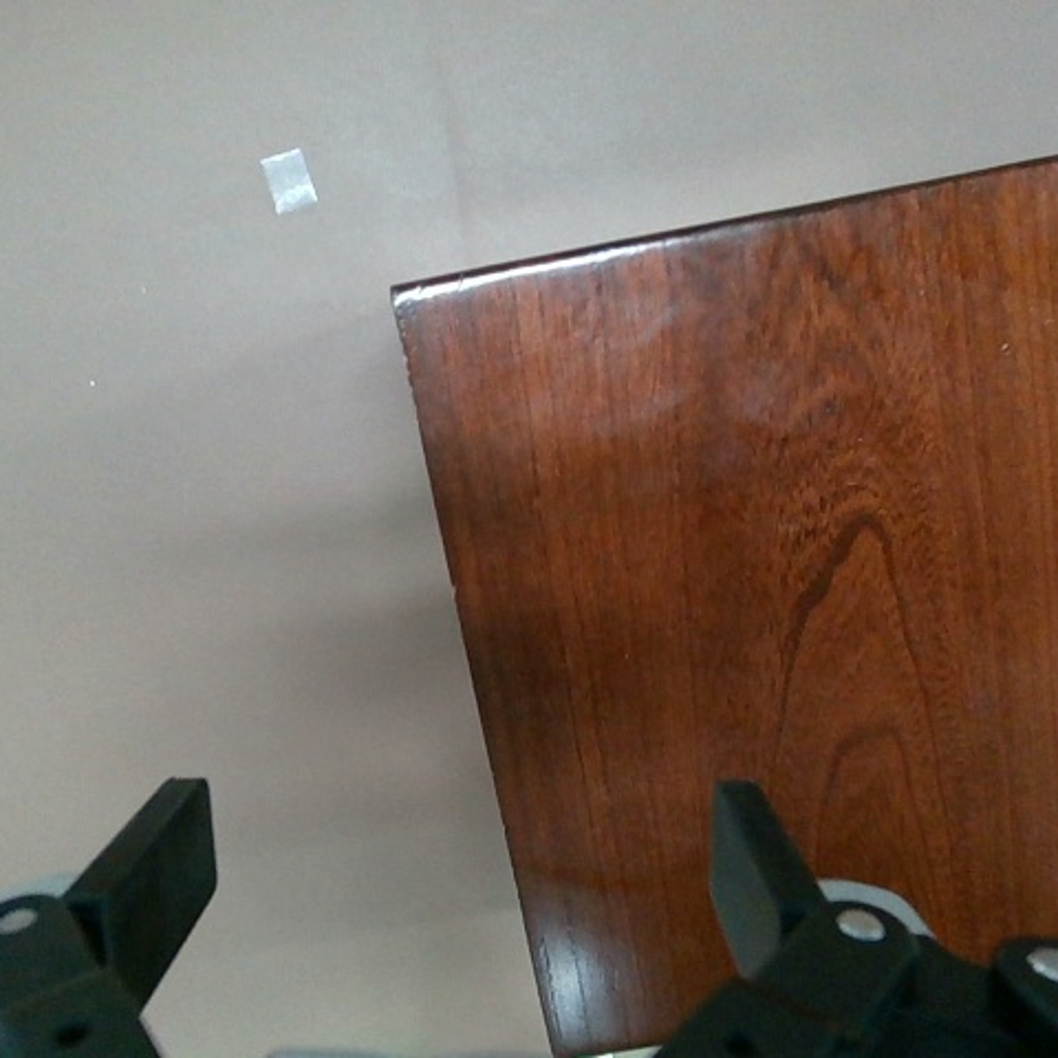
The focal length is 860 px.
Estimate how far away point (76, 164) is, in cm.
48.0
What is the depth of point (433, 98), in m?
0.47
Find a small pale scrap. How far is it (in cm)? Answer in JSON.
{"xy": [287, 170], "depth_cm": 48.2}
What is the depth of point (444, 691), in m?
0.56
